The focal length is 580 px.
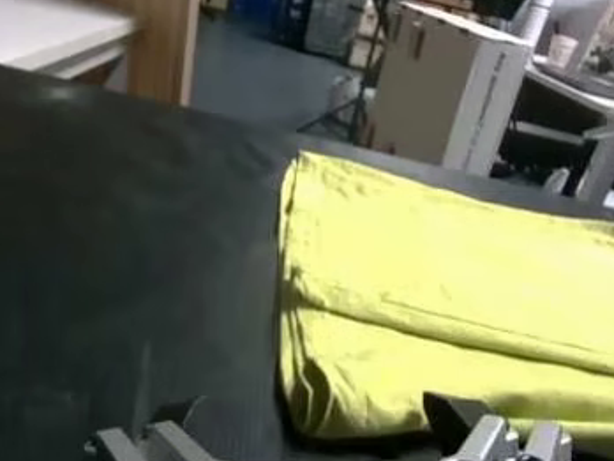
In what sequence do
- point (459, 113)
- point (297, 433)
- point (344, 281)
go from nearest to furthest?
point (297, 433) → point (344, 281) → point (459, 113)

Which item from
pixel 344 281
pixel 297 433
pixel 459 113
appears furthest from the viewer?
pixel 459 113

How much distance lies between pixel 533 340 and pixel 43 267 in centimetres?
25.9

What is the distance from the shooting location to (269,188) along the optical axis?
449 mm

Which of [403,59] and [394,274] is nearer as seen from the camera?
[394,274]

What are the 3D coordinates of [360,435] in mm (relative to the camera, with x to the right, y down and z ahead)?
(21, 81, 225)

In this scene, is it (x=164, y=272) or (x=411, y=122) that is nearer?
(x=164, y=272)

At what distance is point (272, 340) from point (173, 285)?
0.206ft

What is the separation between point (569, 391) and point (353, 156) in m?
0.35

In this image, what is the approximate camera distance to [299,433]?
226 mm

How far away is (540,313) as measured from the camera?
354mm

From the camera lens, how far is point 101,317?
0.861 feet

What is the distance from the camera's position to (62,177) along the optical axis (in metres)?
0.38

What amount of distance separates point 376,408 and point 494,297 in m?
0.16

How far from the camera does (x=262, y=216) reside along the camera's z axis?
0.40 m

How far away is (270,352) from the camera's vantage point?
0.27 metres

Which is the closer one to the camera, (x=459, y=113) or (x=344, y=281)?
(x=344, y=281)

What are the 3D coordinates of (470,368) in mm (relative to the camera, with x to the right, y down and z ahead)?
(80, 68, 281)

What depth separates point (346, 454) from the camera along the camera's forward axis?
0.22 m

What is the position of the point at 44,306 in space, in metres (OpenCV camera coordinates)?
(-0.119, 0.035, 0.259)

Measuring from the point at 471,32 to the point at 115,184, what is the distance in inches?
39.43

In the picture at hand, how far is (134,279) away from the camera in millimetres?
295

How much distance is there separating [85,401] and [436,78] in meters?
1.29
